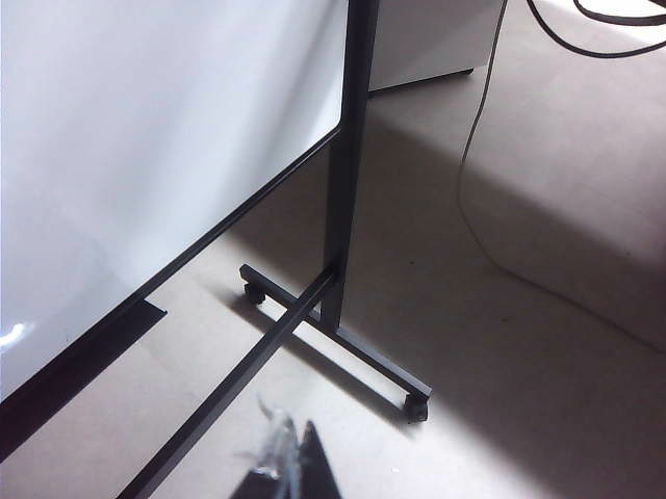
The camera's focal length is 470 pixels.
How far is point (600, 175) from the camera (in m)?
1.557
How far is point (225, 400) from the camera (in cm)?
73.3
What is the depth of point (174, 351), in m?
1.125
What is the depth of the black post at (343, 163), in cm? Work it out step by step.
Real size ≈ 4.0 cm
Opposite edges: (330, 162), (358, 166)
Apparent size = √((358 − 330)² + (166 − 162)²) = 28 px
Depth = focal length × real size / apparent size = 470 × 4.0 / 28 = 67.1 cm
